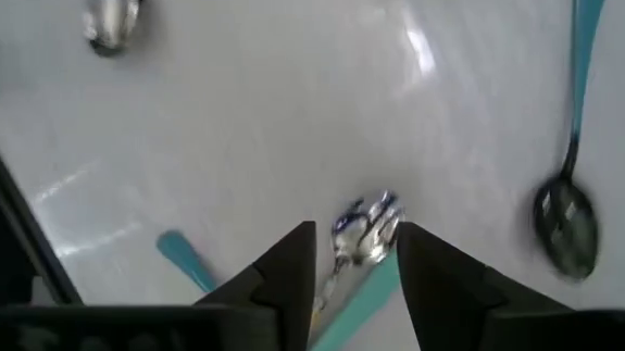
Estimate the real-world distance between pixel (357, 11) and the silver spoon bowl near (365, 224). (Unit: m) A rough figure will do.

Around 0.14 meters

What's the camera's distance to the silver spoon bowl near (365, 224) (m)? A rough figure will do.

Around 0.24 meters

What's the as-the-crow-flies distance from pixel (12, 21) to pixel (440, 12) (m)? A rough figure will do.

Around 0.29 meters

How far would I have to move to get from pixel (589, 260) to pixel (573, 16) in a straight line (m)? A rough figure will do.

Around 0.16 meters

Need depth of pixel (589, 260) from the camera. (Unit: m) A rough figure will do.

Around 0.23 meters

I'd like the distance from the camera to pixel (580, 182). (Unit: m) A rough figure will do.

Around 0.23 meters

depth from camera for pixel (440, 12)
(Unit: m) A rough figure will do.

Around 0.23 meters

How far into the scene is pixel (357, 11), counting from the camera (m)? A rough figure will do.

Around 0.23 meters

